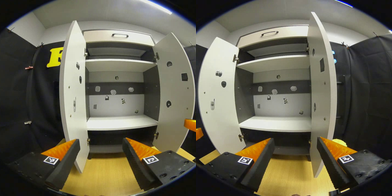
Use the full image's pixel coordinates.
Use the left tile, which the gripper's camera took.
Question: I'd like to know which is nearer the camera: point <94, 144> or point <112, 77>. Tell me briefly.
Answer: Should be point <94, 144>.

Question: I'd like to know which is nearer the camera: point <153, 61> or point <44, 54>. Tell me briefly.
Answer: Should be point <153, 61>.

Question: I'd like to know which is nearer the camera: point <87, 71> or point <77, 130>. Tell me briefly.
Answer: Should be point <77, 130>.

